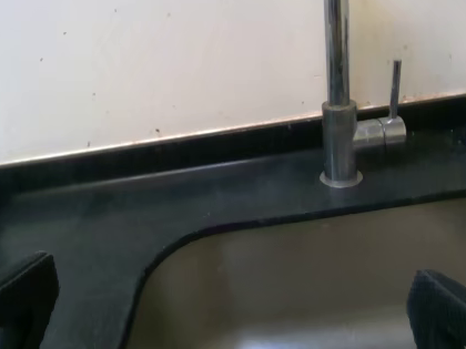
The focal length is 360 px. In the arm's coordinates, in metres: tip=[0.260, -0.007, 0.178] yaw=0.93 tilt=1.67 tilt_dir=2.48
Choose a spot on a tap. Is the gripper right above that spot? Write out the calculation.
Tap: pixel (348, 136)
Going straight down, the gripper lands: below the picture
Error right in the picture ≈ 0.082 m
Error up in the picture ≈ 0.285 m
Picture right, in the arm's axes = (cos(yaw), sin(yaw)) = (cos(0.93), sin(0.93)) = (0.598, 0.802)
Picture up, in the arm's axes = (-sin(yaw), cos(yaw)) = (-0.802, 0.598)
Move = error right × picture right + error up × picture up = 0.082 × (0.598, 0.802) + 0.285 × (-0.802, 0.598) = (-0.180, 0.236) m
Goal = tip + move = (0.260, -0.007) + (-0.180, 0.236) = (0.080, 0.229) m
Distance to move = √((-0.180)² + 0.236²) = 0.297 m
Lined up (within 0.02 m)? 0.297 ≥ 0.02, so no
